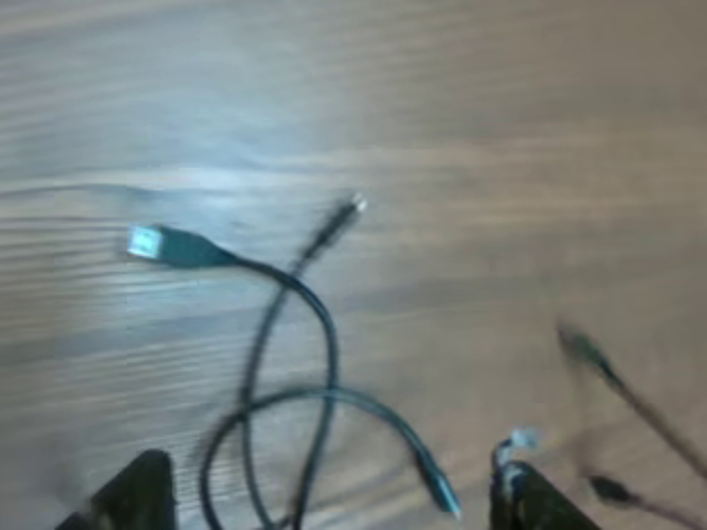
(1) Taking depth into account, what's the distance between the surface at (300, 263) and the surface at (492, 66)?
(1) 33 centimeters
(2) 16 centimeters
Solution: (2) 16 centimeters
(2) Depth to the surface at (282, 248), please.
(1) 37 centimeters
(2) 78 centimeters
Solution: (1) 37 centimeters
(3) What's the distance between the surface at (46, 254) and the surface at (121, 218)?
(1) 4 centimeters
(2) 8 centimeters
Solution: (1) 4 centimeters
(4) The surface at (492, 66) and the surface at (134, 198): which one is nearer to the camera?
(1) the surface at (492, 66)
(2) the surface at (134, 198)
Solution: (2) the surface at (134, 198)
